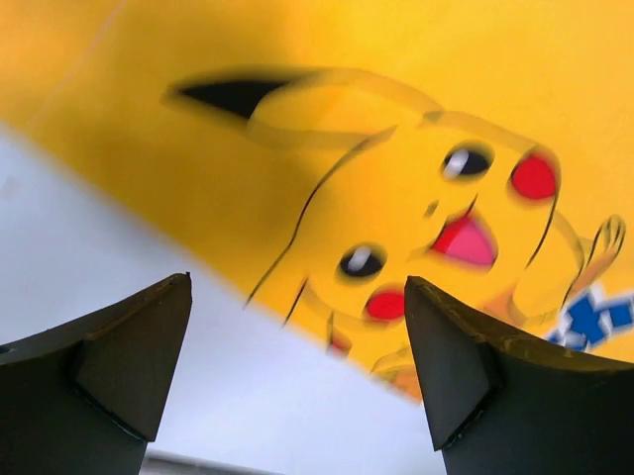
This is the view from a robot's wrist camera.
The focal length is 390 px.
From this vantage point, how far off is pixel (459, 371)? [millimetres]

94 millimetres

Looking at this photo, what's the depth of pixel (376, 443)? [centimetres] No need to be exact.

40 centimetres

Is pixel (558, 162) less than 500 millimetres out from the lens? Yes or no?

Yes

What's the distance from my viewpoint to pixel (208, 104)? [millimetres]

178 millimetres

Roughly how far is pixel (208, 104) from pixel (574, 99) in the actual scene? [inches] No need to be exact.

7 inches

